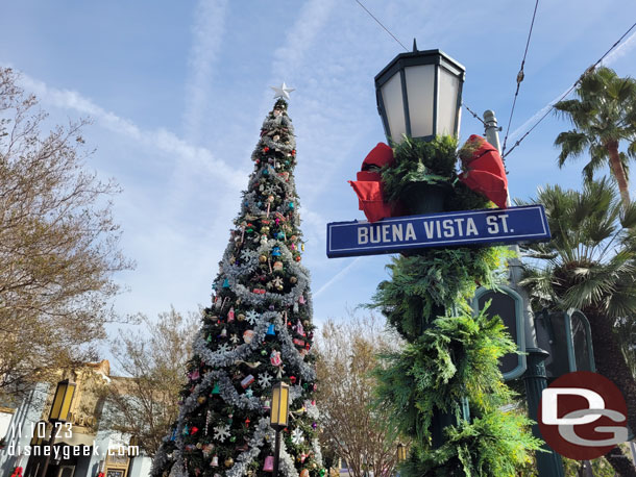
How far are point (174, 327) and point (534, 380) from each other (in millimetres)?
17415

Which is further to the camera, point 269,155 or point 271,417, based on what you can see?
point 269,155

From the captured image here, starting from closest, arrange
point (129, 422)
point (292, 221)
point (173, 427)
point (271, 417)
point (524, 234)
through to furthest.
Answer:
point (524, 234)
point (271, 417)
point (173, 427)
point (292, 221)
point (129, 422)

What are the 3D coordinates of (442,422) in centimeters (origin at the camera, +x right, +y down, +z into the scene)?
(60, 89, 194)

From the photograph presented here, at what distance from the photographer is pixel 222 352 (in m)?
7.05

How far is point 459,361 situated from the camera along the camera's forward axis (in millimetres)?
1975

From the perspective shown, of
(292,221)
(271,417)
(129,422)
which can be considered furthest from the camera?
(129,422)

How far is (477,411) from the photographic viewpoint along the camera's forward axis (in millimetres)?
2057

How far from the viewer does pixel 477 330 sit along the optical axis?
197 centimetres

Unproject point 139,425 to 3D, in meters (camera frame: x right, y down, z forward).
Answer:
(-7.59, 7.94, 17.03)

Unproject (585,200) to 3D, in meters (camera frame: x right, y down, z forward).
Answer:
(5.72, -0.81, 8.59)

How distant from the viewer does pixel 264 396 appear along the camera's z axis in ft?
22.1

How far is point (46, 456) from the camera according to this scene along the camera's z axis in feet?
21.8

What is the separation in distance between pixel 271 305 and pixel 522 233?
232 inches

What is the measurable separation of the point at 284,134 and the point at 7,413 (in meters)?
19.7

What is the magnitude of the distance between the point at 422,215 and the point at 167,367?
56.7 ft

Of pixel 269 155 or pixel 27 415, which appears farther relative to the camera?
pixel 27 415

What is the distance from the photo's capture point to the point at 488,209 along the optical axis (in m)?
2.28

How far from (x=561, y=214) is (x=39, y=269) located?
37.7 feet

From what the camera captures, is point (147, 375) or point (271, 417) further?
point (147, 375)

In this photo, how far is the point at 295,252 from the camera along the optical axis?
8500 mm

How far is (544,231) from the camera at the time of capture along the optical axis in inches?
84.7

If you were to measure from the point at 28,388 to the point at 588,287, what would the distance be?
15.8 m
